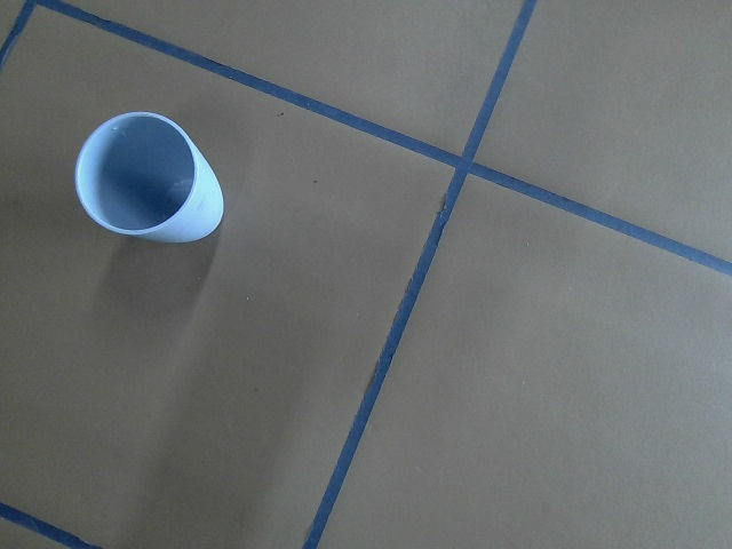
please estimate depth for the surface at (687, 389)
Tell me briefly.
It's roughly 42.2 cm from the lens.
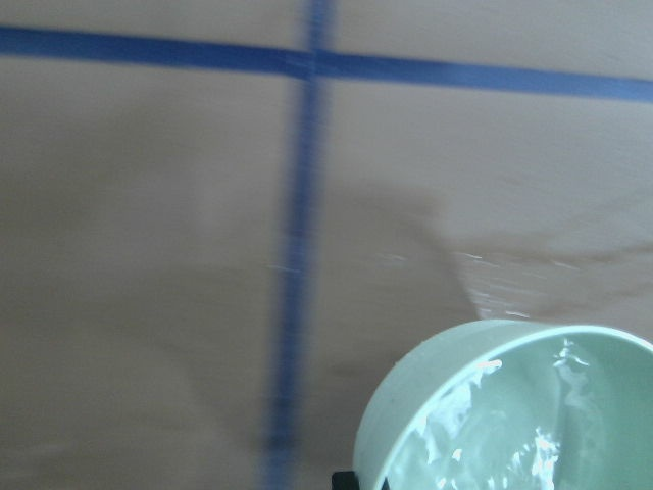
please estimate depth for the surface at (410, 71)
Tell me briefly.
It's roughly 18.9 cm from the lens.
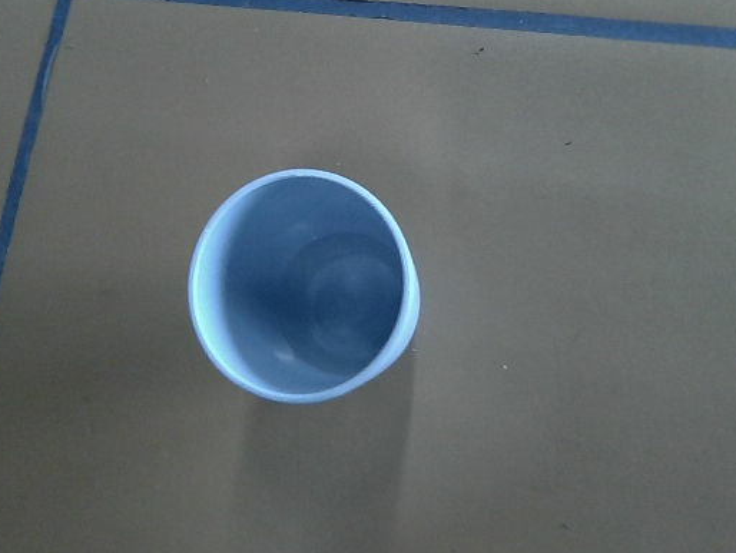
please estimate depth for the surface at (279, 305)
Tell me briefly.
It's roughly 30.1 cm from the lens.
